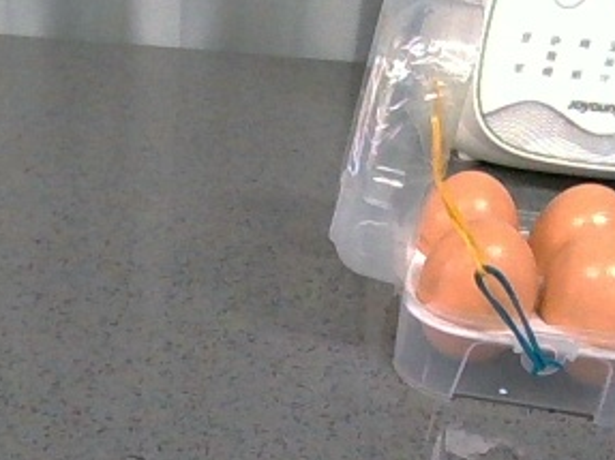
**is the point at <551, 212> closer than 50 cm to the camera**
Yes

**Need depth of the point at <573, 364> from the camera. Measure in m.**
Approximately 0.315 m

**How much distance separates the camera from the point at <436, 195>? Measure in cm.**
Approximately 35.5 cm

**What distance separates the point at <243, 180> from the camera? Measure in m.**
Approximately 0.505 m

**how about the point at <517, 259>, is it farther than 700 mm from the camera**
No

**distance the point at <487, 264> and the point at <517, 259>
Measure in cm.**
Approximately 1.1 cm

